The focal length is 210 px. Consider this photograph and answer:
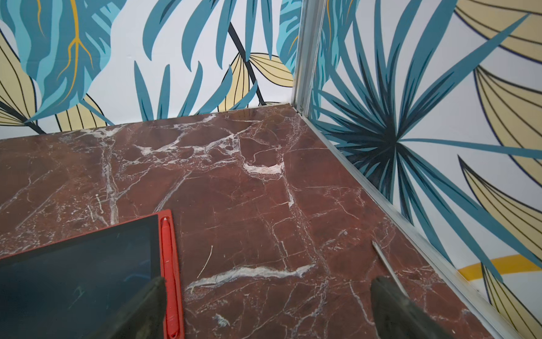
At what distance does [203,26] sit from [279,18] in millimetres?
157

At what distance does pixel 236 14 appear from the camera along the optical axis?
39.4cm

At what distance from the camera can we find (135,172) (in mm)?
304

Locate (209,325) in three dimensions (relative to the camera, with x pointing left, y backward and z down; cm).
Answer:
(5.4, -17.9, 12.7)

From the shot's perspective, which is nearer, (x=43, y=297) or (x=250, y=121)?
(x=43, y=297)

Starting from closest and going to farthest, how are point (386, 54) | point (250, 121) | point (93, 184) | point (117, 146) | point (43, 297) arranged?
1. point (43, 297)
2. point (93, 184)
3. point (386, 54)
4. point (117, 146)
5. point (250, 121)

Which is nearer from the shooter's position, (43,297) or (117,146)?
(43,297)

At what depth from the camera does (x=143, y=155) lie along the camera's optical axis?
1.089 feet

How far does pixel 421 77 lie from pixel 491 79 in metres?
0.07

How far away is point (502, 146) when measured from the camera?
211mm

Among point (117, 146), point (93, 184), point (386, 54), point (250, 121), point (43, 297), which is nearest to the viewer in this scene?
point (43, 297)

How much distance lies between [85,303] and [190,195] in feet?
0.45

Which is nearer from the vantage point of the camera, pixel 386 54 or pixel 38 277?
pixel 38 277

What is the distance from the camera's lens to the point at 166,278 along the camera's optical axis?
20.0 cm

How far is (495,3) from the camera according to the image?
196 mm

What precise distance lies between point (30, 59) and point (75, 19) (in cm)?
9.3

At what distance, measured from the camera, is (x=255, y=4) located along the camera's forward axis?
0.40 metres

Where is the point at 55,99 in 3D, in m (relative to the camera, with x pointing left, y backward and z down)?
(0.381, -0.357, -0.115)

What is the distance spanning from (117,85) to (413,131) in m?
0.51

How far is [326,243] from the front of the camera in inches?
9.52

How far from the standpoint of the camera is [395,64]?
0.30 meters

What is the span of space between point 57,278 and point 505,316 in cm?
47.4

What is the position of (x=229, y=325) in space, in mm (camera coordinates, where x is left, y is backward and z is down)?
(36, -181, 127)
